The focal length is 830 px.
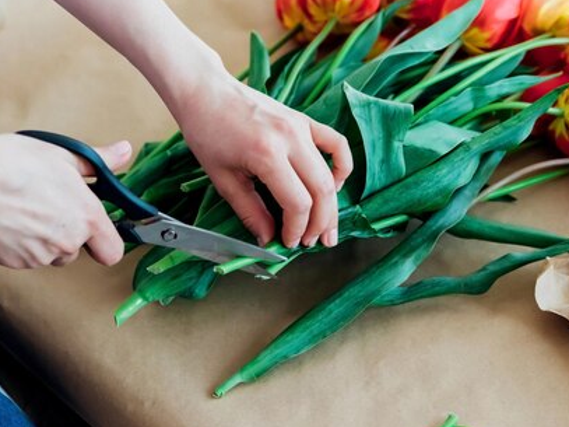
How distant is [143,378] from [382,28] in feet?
1.39

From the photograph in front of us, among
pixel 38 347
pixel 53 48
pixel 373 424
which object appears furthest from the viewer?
pixel 53 48

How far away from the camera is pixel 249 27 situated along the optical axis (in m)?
0.97

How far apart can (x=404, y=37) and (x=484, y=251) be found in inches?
10.5

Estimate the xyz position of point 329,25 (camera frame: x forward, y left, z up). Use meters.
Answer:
(0.85, -0.05, 0.19)

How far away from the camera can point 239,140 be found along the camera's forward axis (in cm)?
62

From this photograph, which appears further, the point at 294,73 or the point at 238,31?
the point at 238,31

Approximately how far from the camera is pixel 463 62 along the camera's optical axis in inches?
29.8

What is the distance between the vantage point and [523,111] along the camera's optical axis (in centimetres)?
69

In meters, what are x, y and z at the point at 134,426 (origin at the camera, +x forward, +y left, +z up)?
(0.66, 0.12, -0.17)

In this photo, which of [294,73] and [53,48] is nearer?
[294,73]

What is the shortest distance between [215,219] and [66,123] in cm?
29

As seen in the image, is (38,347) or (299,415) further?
(38,347)

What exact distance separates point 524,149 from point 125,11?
40 cm

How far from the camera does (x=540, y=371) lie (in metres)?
0.62

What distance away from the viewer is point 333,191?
61 centimetres

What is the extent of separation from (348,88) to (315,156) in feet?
0.20

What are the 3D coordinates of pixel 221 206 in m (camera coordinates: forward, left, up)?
(0.68, 0.05, 0.01)

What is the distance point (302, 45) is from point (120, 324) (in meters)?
0.38

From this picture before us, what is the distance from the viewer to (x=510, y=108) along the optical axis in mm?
744

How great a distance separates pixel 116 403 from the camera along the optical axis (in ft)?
2.19

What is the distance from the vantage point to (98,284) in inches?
29.0

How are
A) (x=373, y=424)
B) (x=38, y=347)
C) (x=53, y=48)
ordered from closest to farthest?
(x=373, y=424), (x=38, y=347), (x=53, y=48)
